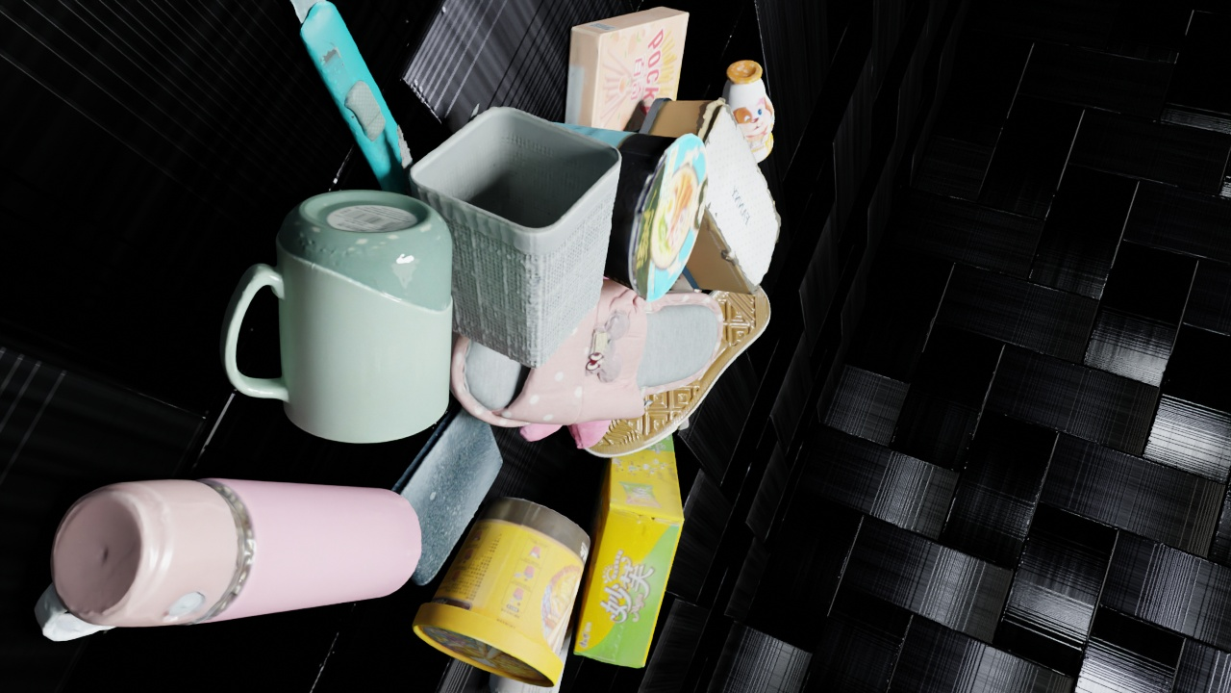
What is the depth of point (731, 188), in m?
0.679
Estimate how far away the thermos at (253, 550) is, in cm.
44.2
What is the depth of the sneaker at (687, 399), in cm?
87.4
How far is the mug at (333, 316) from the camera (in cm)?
43.5
